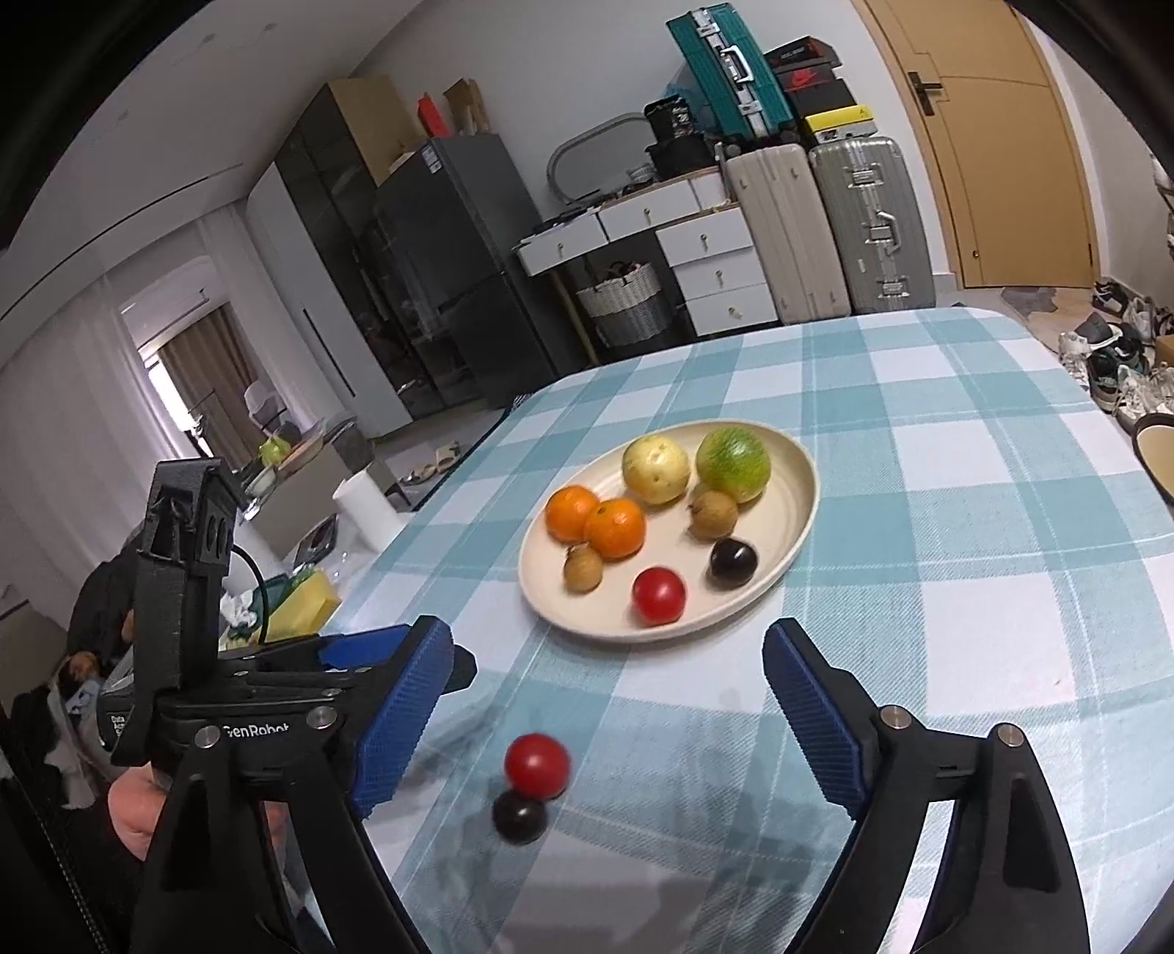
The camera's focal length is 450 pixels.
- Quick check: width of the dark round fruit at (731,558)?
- I'd put it at 2.5 centimeters.
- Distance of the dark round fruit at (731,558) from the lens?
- The dark round fruit at (731,558) sits about 22.3 centimeters away.
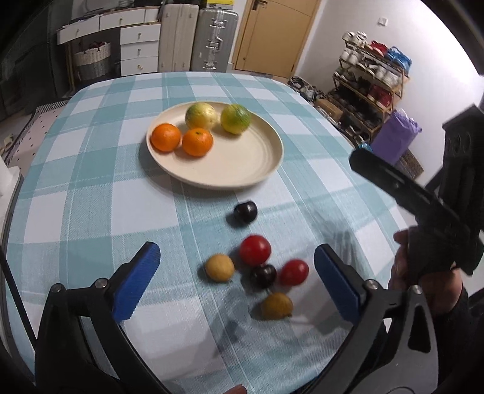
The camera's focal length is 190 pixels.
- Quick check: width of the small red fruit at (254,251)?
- I'd put it at 2.9 centimeters.
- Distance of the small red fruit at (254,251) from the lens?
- The small red fruit at (254,251) sits about 15.9 centimeters away.
